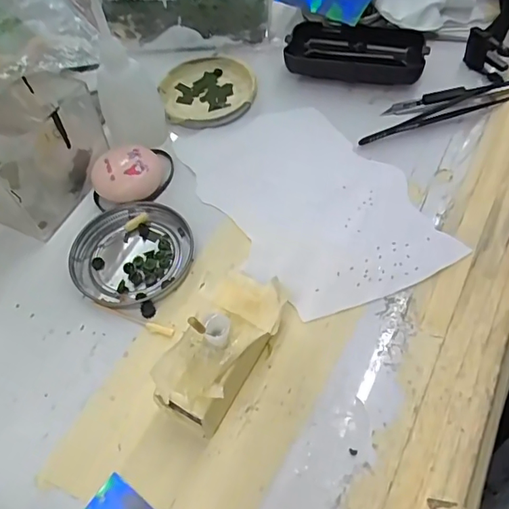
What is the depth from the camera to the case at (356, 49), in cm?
41.0
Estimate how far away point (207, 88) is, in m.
0.407
